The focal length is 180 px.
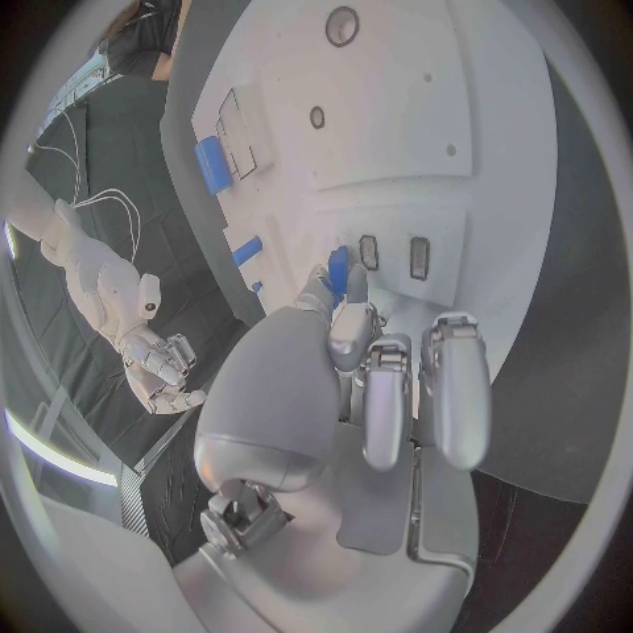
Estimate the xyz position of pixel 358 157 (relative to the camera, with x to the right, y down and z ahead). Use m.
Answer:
(0.023, -0.080, 0.091)

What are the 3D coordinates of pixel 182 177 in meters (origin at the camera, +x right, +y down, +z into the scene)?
(-0.353, -0.296, 0.325)

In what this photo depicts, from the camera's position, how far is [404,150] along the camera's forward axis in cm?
7.2

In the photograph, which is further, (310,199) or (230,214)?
(230,214)

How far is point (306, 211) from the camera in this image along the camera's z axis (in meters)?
0.151

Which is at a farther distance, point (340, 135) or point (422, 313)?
point (422, 313)

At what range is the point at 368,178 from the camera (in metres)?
0.094

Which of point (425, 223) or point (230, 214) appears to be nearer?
point (425, 223)

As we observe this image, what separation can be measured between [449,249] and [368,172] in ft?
0.198

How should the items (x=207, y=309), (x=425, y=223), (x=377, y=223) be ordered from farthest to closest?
(x=207, y=309), (x=377, y=223), (x=425, y=223)

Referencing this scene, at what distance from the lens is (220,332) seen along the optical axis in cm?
120.0

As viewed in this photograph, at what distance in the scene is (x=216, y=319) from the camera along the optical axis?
1149mm

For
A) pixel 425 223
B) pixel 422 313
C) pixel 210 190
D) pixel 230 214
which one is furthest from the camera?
pixel 230 214

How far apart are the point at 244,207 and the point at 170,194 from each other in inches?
37.37

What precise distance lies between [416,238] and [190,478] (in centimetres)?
120.0

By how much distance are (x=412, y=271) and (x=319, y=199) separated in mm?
86

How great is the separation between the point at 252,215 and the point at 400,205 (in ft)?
0.623

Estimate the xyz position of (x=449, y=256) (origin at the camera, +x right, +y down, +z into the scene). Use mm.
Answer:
(76, -30, 86)

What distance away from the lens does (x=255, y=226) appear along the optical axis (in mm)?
201

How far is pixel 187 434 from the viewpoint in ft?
2.826

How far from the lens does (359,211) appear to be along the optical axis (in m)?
0.113

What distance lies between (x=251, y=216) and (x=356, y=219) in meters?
0.164

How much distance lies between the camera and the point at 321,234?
0.496ft
